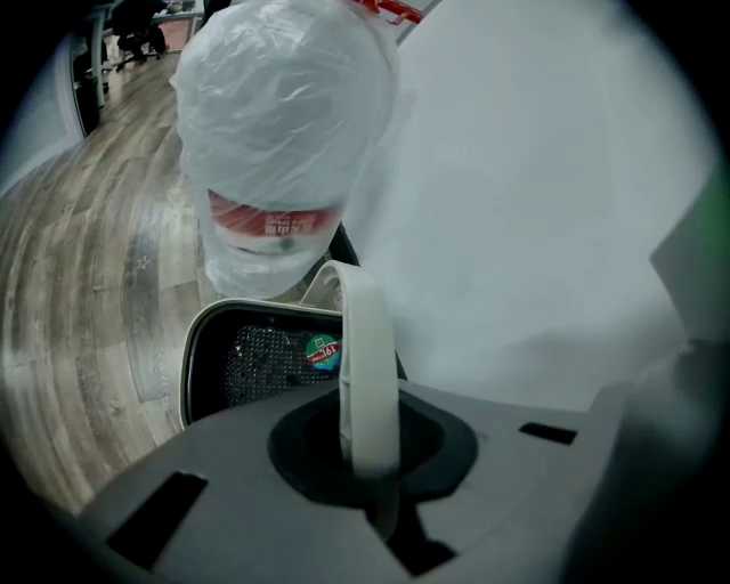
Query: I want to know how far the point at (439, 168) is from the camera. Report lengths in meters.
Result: 0.210m.
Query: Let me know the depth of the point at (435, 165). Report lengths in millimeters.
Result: 214mm.
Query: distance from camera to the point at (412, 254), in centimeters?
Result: 28.9cm.
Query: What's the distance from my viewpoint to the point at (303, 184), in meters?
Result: 0.162m.
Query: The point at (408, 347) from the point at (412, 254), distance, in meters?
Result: 0.185m.
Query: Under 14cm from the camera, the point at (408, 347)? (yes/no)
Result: No.
